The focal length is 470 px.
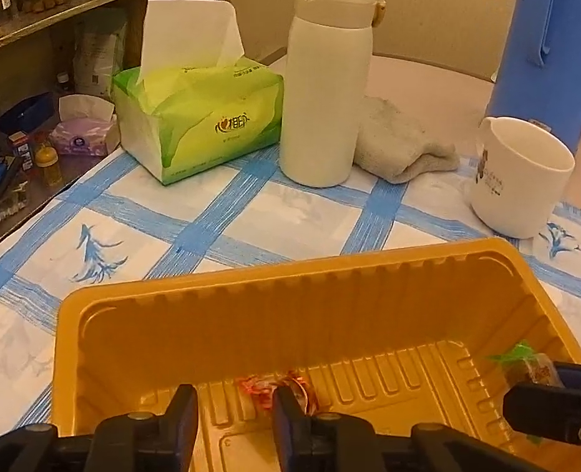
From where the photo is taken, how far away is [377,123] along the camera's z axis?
47.2 centimetres

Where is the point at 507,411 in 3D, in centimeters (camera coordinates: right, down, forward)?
(8.6, 6.5, 15.7)

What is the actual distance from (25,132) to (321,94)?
81.7cm

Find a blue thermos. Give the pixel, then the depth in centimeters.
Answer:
(568, 6), 37.8 centimeters

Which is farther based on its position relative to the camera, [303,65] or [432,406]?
[303,65]

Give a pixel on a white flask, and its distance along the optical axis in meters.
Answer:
(327, 75), 0.354 meters

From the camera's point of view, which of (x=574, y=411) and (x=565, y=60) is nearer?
(x=574, y=411)

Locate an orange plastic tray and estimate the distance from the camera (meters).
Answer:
(293, 287), 0.246 meters

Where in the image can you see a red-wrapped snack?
(271, 387)

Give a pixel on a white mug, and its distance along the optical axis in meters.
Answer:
[521, 175], 0.347 meters

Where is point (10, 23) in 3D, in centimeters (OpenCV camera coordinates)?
(-49.0, -40.4, 67.0)

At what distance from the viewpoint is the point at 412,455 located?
0.089 metres

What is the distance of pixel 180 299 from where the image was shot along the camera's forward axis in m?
0.232

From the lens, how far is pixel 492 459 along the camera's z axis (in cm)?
7.7

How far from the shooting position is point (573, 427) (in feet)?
0.420

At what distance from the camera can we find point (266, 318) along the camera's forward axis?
25.1 cm

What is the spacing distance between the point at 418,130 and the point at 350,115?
0.352 ft

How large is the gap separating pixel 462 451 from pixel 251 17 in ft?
4.300

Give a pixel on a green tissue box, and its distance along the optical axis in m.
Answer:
[198, 118], 0.382 m

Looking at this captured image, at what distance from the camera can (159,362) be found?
0.804 feet

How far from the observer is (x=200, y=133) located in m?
0.389

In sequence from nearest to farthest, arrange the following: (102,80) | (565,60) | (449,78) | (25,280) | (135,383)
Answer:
(135,383) → (25,280) → (565,60) → (449,78) → (102,80)

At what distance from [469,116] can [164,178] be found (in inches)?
16.18
